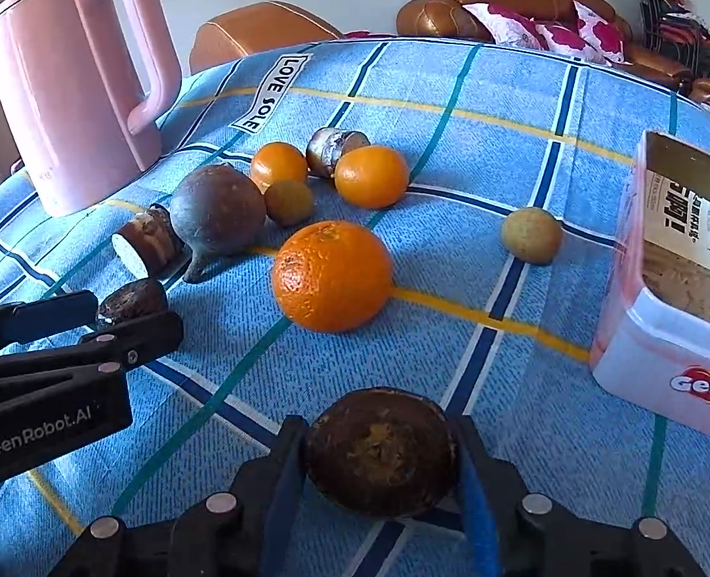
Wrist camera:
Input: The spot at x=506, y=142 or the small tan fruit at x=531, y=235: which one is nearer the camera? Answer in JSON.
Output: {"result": "small tan fruit at x=531, y=235"}
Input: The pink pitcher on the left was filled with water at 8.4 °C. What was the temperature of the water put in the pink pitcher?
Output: The water was at 8.4 °C.
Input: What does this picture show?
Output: It shows black robot grippers working among fruits and other items on a table with a blue checked cloth.
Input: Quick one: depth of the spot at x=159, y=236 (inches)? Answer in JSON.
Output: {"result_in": 7.6}
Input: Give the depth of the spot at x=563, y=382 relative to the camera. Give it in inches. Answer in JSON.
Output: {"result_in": 5.2}
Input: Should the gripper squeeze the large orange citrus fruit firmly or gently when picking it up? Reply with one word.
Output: Gently
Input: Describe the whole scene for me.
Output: A table covered with a blue checked cloth holds several orange fruits, small round brownish fruits and some darker objects, with a pink pitcher on the left and an open container on the right. Black gripper parts reach in from the bottom and the left, and the bottom one is around a dark brown, round object. Brown leather seating and patterned cushions can be seen in the background.
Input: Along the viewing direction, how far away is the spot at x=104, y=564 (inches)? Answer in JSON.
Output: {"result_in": 2.0}
